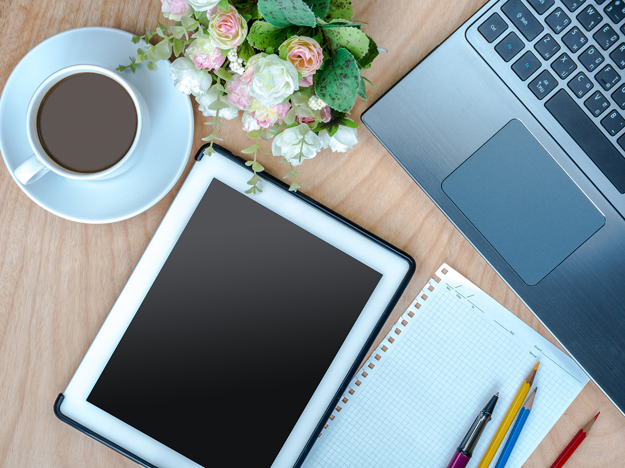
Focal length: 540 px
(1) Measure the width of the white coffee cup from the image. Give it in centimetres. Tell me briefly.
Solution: Probably around 8.7 cm.
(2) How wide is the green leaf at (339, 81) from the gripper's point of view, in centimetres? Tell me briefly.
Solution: Close to 2.7 cm.
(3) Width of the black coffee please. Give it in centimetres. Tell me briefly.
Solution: The black coffee: about 7.7 cm.
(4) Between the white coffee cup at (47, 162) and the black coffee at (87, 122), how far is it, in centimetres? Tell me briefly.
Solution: That's roughly 4.6 cm.
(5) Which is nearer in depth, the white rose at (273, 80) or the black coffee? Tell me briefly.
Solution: I'd say the white rose.
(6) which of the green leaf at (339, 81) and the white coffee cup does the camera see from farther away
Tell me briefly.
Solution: That would be the white coffee cup.
